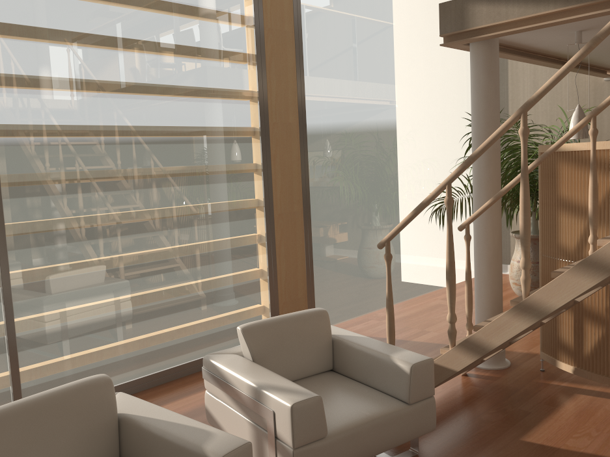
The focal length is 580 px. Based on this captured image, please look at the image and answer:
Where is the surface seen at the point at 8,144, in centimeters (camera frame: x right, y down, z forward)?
(-181, -51, 350)

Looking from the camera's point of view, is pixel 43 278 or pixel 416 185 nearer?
pixel 43 278

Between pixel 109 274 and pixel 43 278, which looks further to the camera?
pixel 109 274

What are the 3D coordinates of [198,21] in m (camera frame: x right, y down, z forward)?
(-0.82, -1.60, 4.42)

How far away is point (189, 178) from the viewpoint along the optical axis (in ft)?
14.5

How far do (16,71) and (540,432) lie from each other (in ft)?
12.4

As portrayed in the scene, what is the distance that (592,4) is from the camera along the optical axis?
3.48m

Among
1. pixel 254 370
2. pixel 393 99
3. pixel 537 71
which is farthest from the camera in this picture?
pixel 537 71

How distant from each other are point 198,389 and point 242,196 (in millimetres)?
1579

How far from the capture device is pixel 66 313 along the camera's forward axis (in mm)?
3801

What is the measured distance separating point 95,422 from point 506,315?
78.1 inches

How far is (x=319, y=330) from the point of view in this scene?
3.34 metres

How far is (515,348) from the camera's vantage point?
4.75 metres

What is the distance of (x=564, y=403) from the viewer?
369 cm

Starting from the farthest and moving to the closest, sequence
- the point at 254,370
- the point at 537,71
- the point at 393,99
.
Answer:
the point at 537,71, the point at 393,99, the point at 254,370

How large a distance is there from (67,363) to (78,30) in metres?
2.20

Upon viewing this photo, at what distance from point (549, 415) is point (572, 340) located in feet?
2.01

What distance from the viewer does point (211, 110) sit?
454cm

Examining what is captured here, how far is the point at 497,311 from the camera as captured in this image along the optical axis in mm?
4320

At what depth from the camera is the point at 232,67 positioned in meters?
4.67

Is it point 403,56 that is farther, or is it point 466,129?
point 466,129

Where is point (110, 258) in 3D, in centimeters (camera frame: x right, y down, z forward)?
(-135, 21, 400)

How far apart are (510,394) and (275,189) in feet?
8.13
